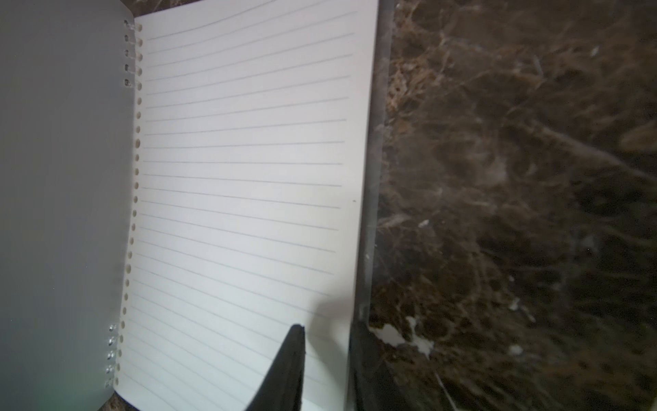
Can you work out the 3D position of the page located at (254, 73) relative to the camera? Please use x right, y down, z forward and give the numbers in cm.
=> (-3.6, -6.1, 11.6)
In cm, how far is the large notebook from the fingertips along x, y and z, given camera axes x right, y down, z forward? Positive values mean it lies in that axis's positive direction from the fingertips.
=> (-9.0, -4.8, 4.6)
